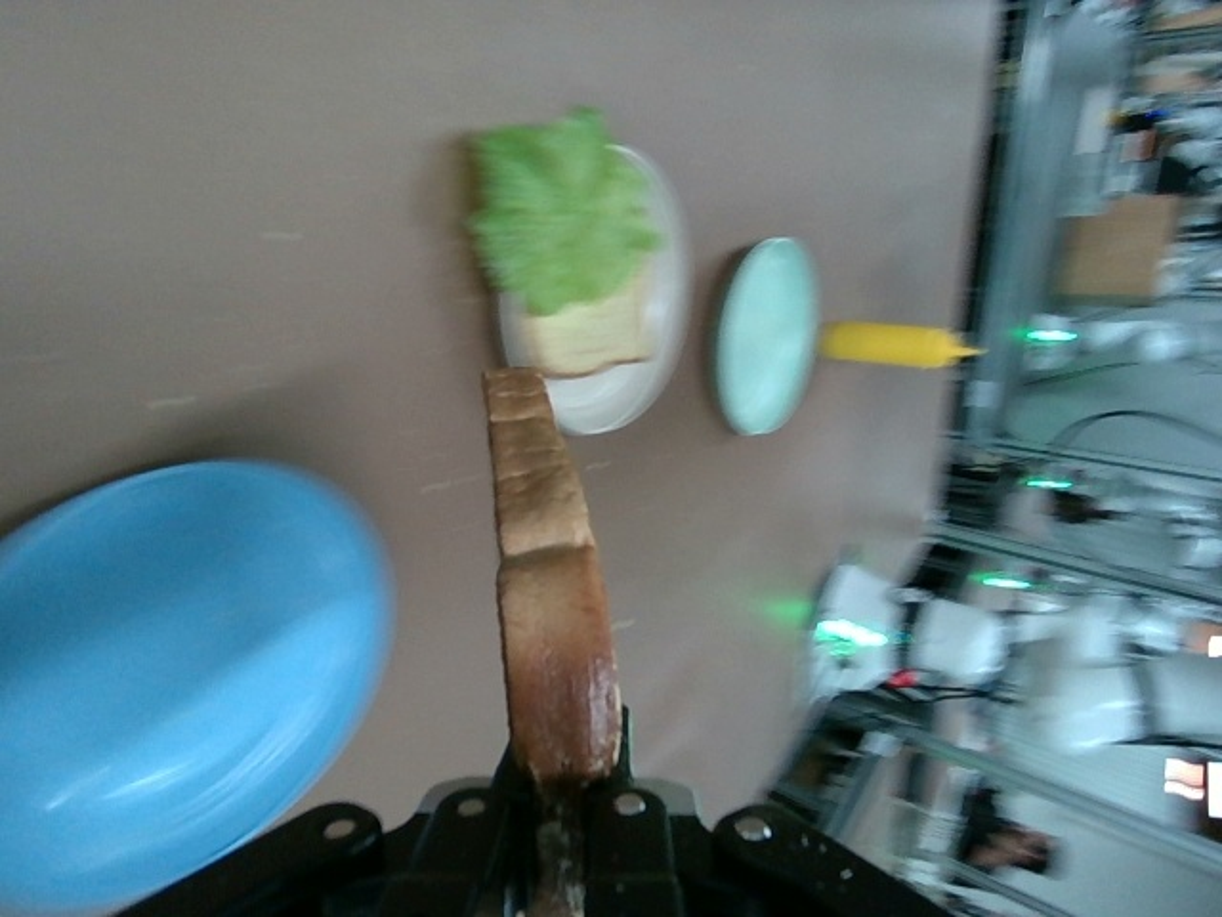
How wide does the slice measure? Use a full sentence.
In reality, the slice is 0.019 m wide.

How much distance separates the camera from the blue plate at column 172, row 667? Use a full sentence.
As far as I can tell, the blue plate at column 172, row 667 is 0.342 m from the camera.

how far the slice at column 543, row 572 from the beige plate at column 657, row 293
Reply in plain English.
Straight-line distance, the slice to the beige plate at column 657, row 293: 0.490 m.

